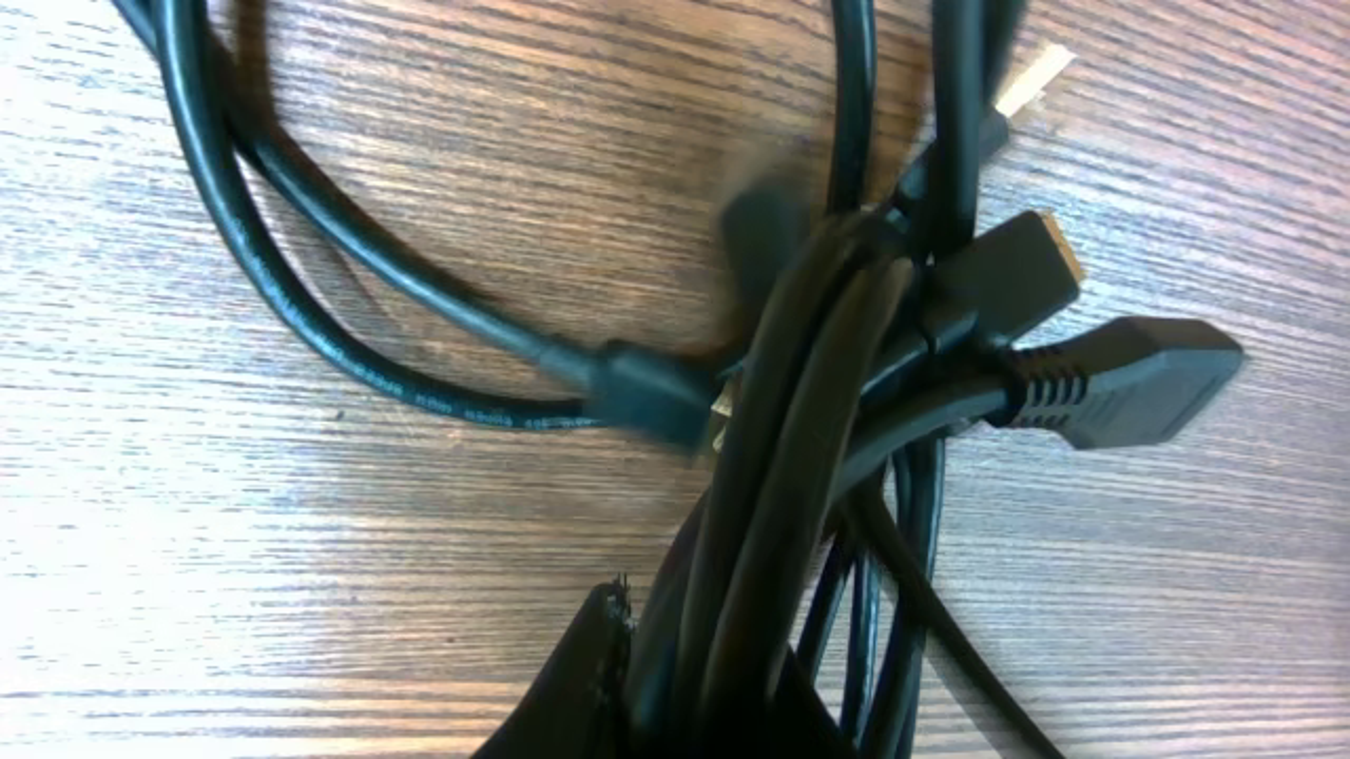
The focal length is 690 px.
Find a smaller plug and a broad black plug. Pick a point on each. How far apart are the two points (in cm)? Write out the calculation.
Smaller plug: at (1021, 266), depth ~ 9.5 cm
Broad black plug: at (1116, 384), depth ~ 9.3 cm
Offset across the image ~ 2.0 cm
Depth offset = 9.5 - 9.3 = 0.2 cm
Straight-line distance = sqrt(offset across the image**2 + depth offset**2) = sqrt(2.0**2 + 0.2**2) = 2.0 cm
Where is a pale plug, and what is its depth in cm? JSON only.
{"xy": [1038, 79], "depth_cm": 12.7}
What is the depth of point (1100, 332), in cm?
9.6
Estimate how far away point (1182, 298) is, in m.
0.155
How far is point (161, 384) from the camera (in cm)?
10.8
